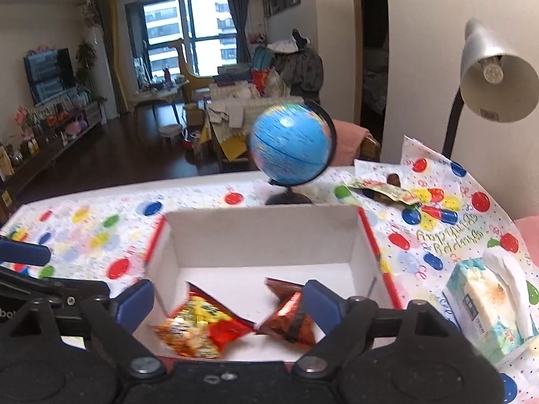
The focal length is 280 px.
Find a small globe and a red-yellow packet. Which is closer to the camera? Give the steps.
Small globe: pixel (291, 141), depth ≈ 40.7 cm
Red-yellow packet: pixel (199, 329), depth ≈ 28.1 cm
Comparison: 28.1 < 40.7
Answer: red-yellow packet
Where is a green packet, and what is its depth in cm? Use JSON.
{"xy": [394, 193], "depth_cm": 49.4}
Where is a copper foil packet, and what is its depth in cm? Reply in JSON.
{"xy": [289, 324], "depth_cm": 29.6}
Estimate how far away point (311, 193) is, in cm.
57.1
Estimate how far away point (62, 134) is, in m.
3.035
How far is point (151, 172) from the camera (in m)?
2.451
